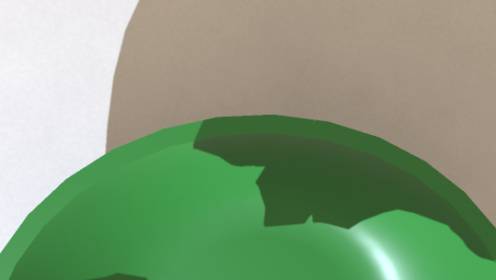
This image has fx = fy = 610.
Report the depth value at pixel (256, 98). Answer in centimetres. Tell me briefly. 12.3 cm.
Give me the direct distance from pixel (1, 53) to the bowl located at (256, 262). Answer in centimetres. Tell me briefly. I get 6.5 cm.
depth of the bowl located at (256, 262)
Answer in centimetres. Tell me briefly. Roughly 12.7 cm from the viewpoint.
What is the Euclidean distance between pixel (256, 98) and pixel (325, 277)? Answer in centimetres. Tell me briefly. The distance is about 4.1 cm.
